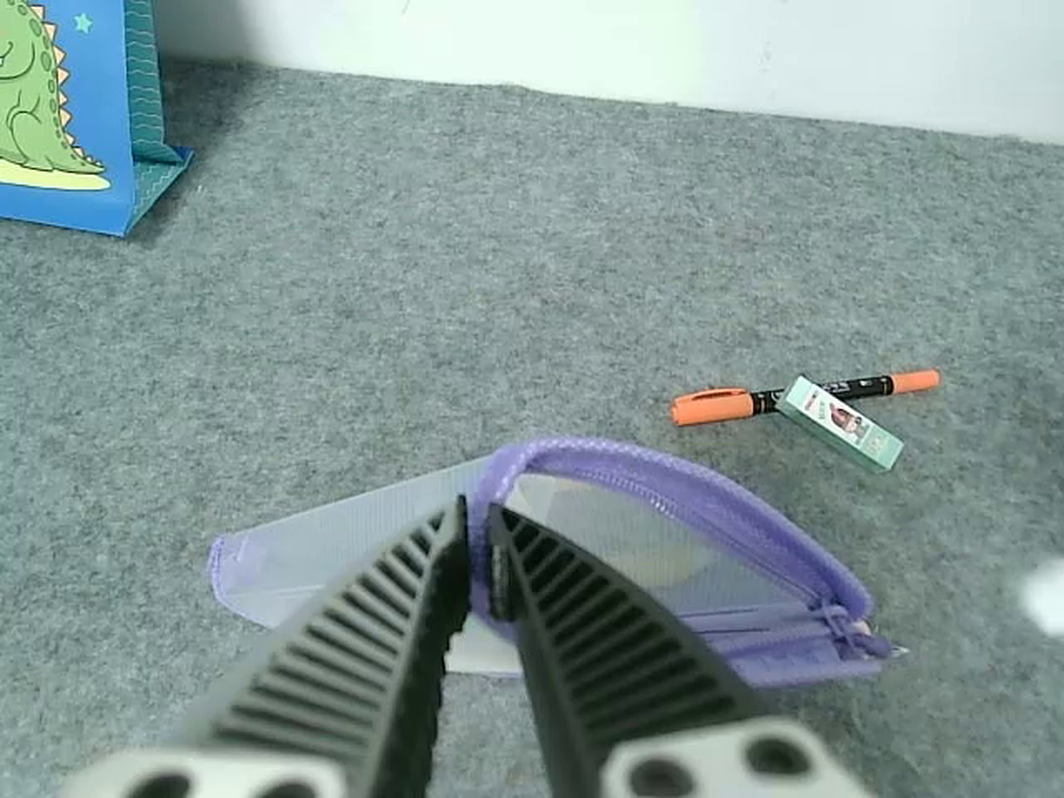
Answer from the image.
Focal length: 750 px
What's the grasp width for the small green eraser? I'd say 1.7 cm.
The small green eraser, length end to end? Roughly 5.6 cm at its longest.
Give me the range from the camera to the blue dinosaur box. Depth: 31.2 cm.
Say the depth of the small green eraser. That's 31.3 cm.
